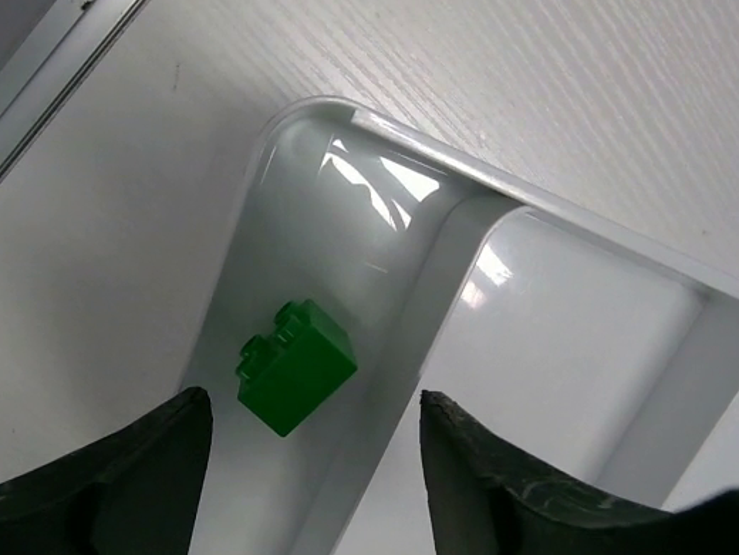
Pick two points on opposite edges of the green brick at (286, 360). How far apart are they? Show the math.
Actual size ≈ 2.7 cm
Edges: (261, 336), (325, 399)
Size in the image = √((325 - 261)² + (399 - 336)²) = 90 px
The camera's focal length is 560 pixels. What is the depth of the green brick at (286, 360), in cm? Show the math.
Depth = focal length · actual size / size in the image = 560 · 2.7 / 90 = 16.8 cm
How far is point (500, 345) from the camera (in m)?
0.196
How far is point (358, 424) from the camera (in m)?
0.203
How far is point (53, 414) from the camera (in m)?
0.194
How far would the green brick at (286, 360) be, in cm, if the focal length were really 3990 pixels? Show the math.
Depth = focal length · actual size / size in the image = 3990 · 2.7 / 90 = 119.7 cm
